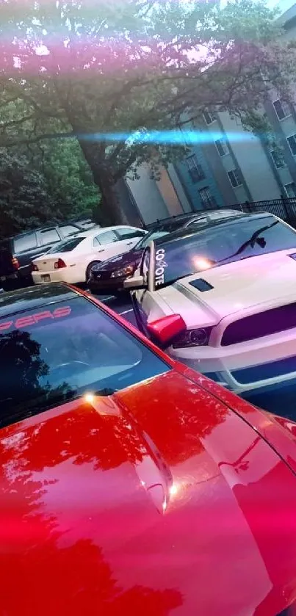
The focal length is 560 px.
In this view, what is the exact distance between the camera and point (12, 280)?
604 inches

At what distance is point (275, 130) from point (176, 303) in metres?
26.1

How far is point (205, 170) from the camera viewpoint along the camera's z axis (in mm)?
33844

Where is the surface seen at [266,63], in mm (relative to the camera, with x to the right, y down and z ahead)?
(3825, -7911, 18141)

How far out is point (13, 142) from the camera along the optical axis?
22.2m

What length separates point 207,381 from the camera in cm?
280

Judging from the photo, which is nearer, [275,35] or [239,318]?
[239,318]

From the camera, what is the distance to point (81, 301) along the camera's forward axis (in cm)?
364

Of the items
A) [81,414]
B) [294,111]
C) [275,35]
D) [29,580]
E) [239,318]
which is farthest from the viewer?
[294,111]

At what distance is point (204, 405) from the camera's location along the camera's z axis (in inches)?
95.8

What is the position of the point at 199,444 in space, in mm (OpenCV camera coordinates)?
(193, 513, 2105)

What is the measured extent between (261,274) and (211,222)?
7.53 ft

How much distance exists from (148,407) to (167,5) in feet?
60.5

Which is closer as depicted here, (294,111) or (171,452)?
(171,452)

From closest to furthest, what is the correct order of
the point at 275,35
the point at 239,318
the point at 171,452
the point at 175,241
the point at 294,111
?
the point at 171,452 < the point at 239,318 < the point at 175,241 < the point at 275,35 < the point at 294,111

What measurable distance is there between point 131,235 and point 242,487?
13379 millimetres

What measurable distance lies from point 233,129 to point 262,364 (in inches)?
1121

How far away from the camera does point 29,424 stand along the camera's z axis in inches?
103

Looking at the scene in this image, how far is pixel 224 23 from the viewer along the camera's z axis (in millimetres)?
17594

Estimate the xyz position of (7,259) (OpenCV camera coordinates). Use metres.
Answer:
(-3.85, -1.33, 15.39)

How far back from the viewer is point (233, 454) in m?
2.01

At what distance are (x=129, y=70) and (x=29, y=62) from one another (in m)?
3.31

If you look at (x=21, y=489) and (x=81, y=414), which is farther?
(x=81, y=414)
